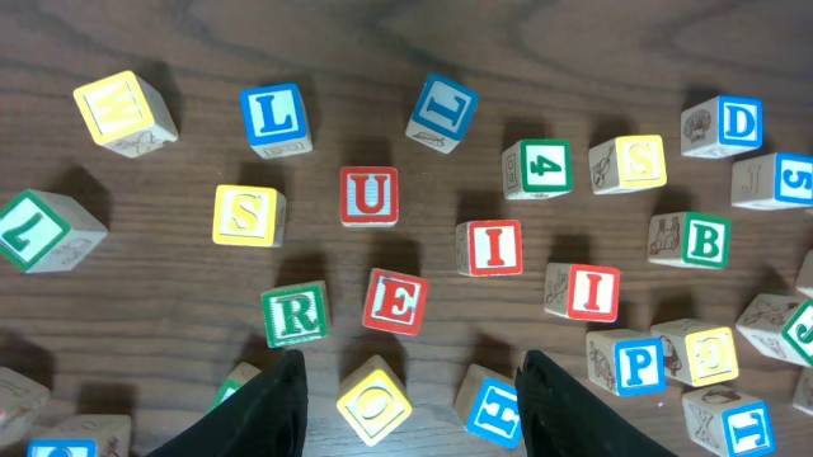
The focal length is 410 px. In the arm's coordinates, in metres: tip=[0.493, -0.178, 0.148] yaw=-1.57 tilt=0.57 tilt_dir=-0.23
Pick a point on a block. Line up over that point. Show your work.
Block: at (447, 100)
Where the gripper would land: (373, 314)
Offset right in the picture ≈ 0.038 m
Offset up in the picture ≈ 0.115 m
Picture right, in the arm's axes = (cos(yaw), sin(yaw)) = (cos(-1.57), sin(-1.57)) = (0.001, -1.000)
Picture up, in the arm's axes = (-sin(yaw), cos(yaw)) = (1.000, 0.001)
Move = offset right · picture right + offset up · picture up = 0.038 · (0.001, -1.000) + 0.115 · (1.000, 0.001) = (0.115, -0.038) m
Target = tip + move = (0.493, -0.178) + (0.115, -0.038) = (0.608, -0.216) m
Length of the move = √(0.115² + (-0.038)²) = 0.121 m
Lined up before moving (within 0.02 m)? 0.121 ≥ 0.02, so no
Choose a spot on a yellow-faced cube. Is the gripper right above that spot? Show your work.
Yellow-faced cube: at (249, 207)
Where the gripper would land: (373, 314)
Offset right in the picture ≈ -0.064 m
Offset up in the picture ≈ 0.053 m
Picture right, in the arm's axes = (cos(yaw), sin(yaw)) = (cos(-1.57), sin(-1.57)) = (0.001, -1.000)
Picture up, in the arm's axes = (-sin(yaw), cos(yaw)) = (1.000, 0.001)
Move = offset right · picture right + offset up · picture up = -0.064 · (0.001, -1.000) + 0.053 · (1.000, 0.001) = (0.053, 0.064) m
Target = tip + move = (0.493, -0.178) + (0.053, 0.064) = (0.546, -0.114) m
Length of the move = √(0.053² + 0.064²) = 0.083 m
Lined up (within 0.02 m)? 0.083 ≥ 0.02, so no
